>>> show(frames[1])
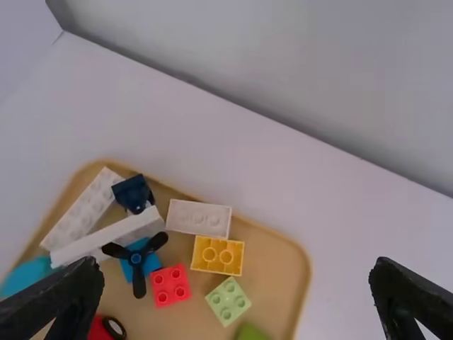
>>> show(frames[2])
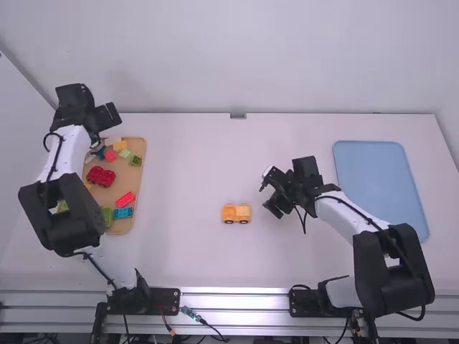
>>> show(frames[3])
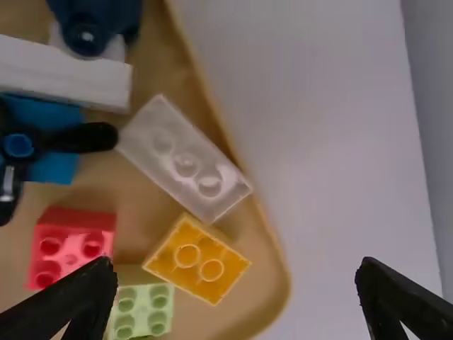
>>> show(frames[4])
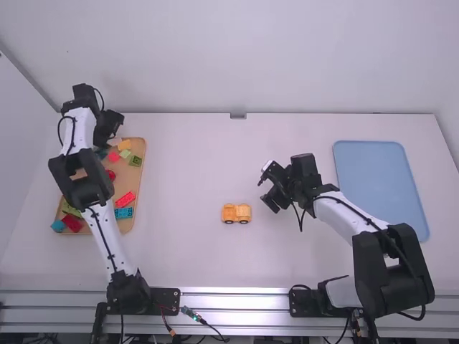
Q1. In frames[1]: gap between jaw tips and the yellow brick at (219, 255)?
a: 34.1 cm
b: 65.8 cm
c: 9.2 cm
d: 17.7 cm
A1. d

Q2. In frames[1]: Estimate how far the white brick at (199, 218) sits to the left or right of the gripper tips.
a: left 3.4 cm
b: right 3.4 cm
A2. a

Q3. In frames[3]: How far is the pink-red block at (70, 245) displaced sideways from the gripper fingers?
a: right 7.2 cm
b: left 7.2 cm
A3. b

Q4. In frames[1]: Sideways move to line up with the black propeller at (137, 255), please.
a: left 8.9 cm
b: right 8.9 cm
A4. a

